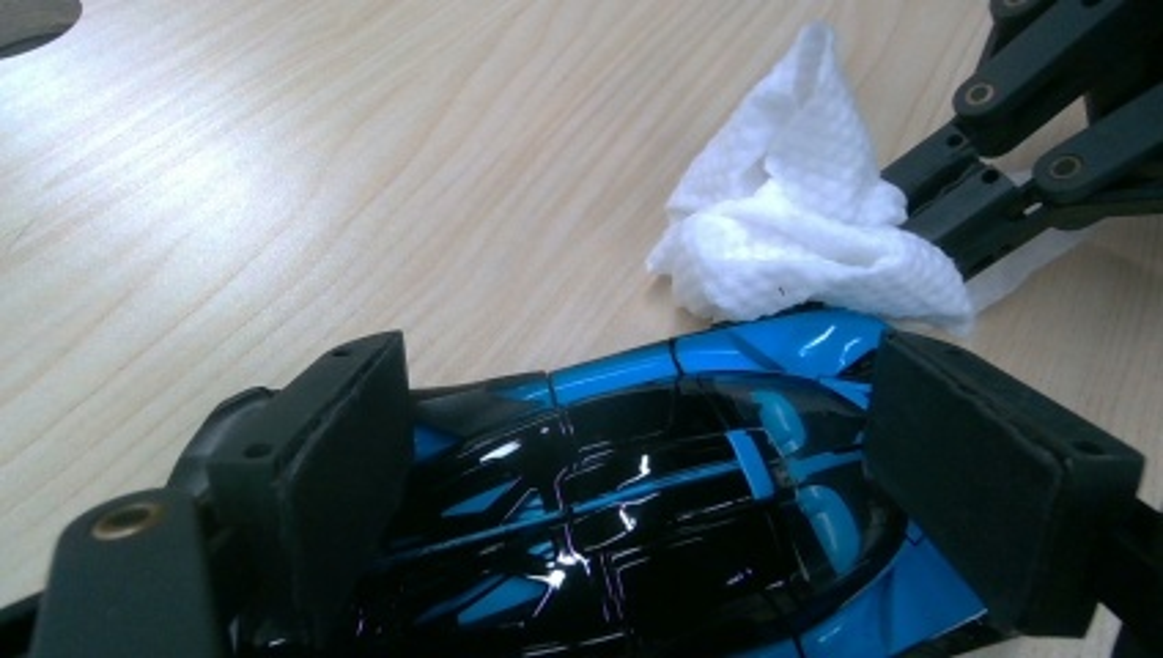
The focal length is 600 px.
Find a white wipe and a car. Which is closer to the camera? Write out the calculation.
White wipe: at (780, 239), depth ≈ 12.0 cm
Car: at (648, 514), depth ≈ 8.0 cm
Compare the depths: 8.0 < 12.0
Closer: car
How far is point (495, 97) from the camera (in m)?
0.195
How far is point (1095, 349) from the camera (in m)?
0.148
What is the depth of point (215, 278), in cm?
15.1
